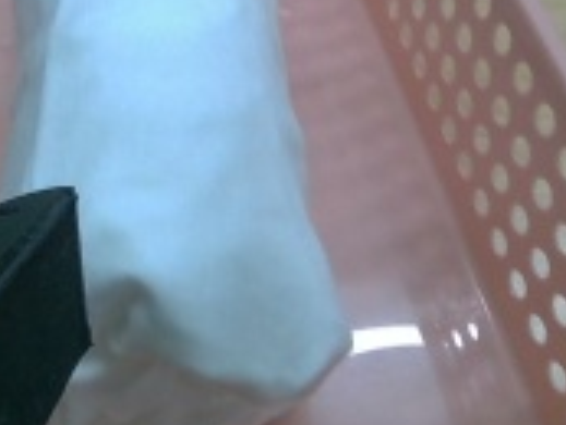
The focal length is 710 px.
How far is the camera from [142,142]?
0.14m

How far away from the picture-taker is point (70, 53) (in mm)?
157

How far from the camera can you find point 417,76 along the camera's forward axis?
0.27 metres

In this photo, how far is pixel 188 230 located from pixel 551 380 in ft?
0.43

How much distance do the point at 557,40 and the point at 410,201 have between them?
0.09 metres

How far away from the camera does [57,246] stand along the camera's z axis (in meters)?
0.09

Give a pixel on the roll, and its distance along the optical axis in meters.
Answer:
[155, 119], 0.148 meters

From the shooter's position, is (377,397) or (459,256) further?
(459,256)

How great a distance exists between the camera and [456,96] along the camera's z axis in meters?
0.24

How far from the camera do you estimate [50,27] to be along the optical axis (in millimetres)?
165

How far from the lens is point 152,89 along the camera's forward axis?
0.15 metres

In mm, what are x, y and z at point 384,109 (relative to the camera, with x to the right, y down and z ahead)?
(40, -41, 278)

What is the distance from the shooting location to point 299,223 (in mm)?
166

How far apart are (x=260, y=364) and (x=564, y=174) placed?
10.2cm

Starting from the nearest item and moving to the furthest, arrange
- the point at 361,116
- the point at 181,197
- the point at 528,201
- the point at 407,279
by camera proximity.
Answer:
the point at 181,197
the point at 528,201
the point at 407,279
the point at 361,116

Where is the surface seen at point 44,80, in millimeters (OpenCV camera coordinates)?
(-53, -29, 157)

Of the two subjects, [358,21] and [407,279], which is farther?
[358,21]

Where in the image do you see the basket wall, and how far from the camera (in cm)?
(489,197), 23.1 cm

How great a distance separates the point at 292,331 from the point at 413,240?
0.354 feet
